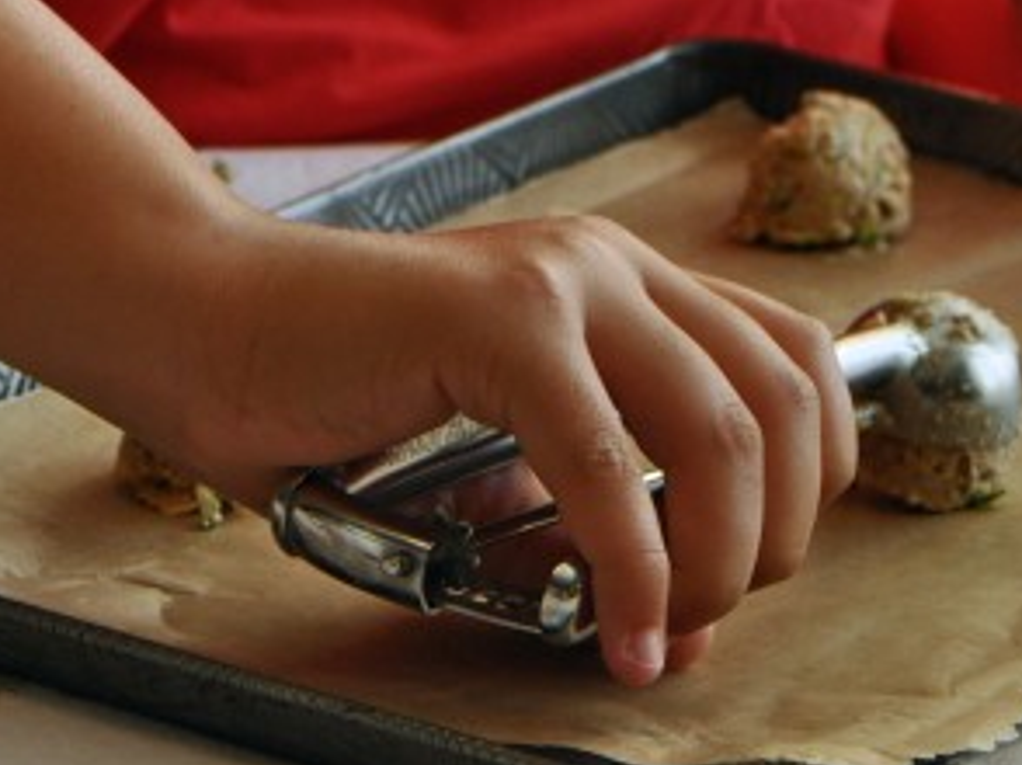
> From this vantage point, how far off is the cookie dough ball at (943,405)?
a: 337 mm b: 626 mm c: 2155 mm d: 1161 mm
d
> depth of point (829,189) relative to the metal cookie scoop at (519,551), how much more
a: 39 mm b: 77 mm c: 290 mm d: 149 mm
c
> Find the depth of point (968,373).
a: 806 mm b: 1179 mm c: 1723 mm d: 552 mm
b
